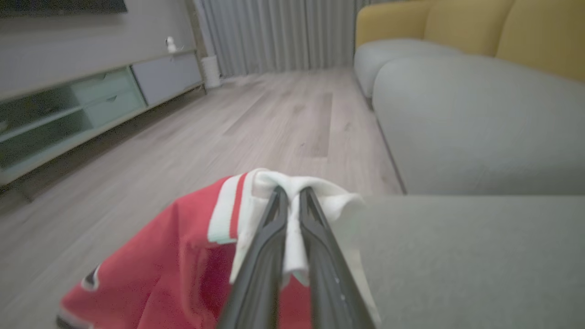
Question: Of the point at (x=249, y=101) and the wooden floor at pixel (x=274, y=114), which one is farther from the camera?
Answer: the point at (x=249, y=101)

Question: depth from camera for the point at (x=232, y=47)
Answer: approx. 326 cm

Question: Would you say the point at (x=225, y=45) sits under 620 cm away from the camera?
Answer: yes

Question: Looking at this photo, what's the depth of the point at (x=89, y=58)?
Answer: approx. 164 cm

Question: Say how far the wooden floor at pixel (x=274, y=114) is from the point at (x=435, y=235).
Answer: approx. 163 cm

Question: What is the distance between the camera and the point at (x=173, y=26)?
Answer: approx. 246 cm

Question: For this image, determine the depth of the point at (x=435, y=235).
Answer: approx. 23 cm

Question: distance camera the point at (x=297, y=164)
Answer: approx. 108 cm

